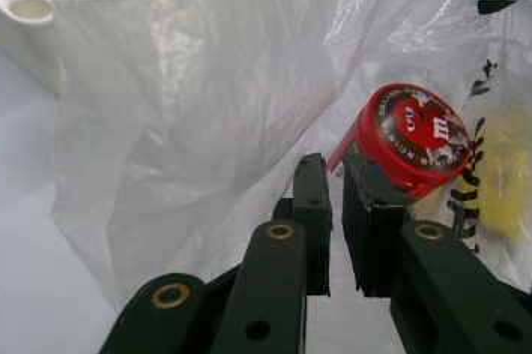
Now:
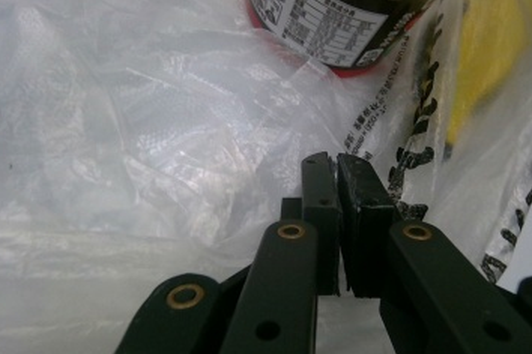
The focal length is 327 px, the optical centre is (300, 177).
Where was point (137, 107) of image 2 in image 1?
hidden
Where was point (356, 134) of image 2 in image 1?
hidden
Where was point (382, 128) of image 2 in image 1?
hidden
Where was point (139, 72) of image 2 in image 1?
hidden
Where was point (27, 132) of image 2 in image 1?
hidden
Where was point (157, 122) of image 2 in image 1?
hidden
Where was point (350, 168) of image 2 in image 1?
on the gripper
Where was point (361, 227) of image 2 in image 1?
on the gripper
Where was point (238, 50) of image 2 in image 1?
hidden
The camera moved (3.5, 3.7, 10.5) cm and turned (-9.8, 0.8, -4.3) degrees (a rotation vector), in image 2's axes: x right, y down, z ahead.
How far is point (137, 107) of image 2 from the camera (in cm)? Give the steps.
In image 1: hidden, so can't triangulate
Estimated depth ≈ 10.0 cm
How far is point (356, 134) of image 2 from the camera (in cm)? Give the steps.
In image 1: hidden, so can't triangulate
Estimated depth ≈ 12.2 cm
